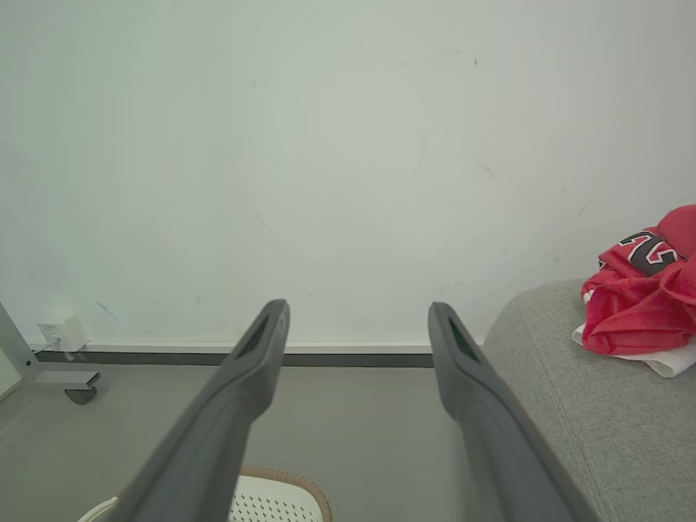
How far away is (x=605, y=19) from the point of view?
0.485 m

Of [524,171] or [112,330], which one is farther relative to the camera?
[112,330]

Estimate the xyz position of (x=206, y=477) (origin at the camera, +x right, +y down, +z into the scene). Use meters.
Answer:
(-0.025, 0.038, 0.060)

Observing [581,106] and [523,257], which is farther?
[523,257]

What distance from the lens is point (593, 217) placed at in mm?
597

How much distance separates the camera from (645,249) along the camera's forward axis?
1.059ft

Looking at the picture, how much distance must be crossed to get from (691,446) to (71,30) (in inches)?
37.74

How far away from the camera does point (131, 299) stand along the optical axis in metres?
0.867

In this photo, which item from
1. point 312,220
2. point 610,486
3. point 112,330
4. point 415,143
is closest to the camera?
point 610,486

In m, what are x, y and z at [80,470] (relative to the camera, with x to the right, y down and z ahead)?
(-0.523, 0.409, 0.664)

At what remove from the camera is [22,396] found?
84.0cm

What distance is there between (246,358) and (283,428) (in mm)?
694

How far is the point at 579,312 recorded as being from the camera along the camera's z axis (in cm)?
35.0

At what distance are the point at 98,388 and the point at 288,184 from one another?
0.728 m

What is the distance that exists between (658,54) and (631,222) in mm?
251

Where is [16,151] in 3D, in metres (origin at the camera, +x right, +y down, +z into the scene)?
(-0.686, -0.227, 0.750)

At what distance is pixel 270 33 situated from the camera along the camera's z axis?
1.886 ft

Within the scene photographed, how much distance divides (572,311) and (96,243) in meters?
0.924

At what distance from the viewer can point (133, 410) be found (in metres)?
0.800

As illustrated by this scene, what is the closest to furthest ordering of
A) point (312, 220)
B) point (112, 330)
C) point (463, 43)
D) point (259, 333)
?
point (259, 333) → point (463, 43) → point (312, 220) → point (112, 330)

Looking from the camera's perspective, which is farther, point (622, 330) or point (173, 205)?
point (173, 205)

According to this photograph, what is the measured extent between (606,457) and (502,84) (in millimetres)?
516

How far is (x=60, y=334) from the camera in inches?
35.45
